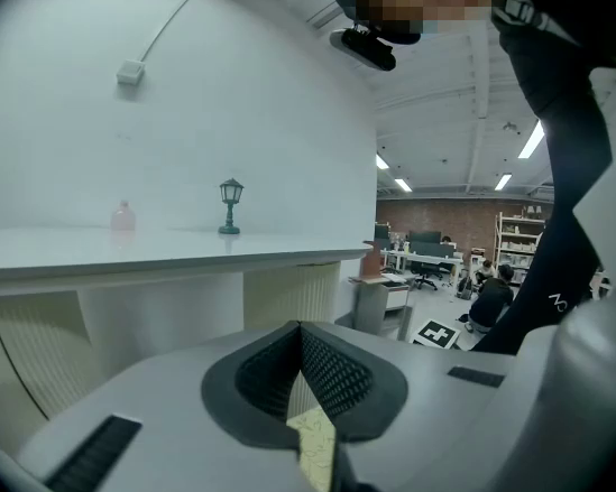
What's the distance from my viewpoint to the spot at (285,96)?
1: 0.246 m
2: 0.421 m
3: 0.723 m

3

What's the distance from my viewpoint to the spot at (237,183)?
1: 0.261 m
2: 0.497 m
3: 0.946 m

2

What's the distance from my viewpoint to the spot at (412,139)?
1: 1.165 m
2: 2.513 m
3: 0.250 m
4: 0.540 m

2

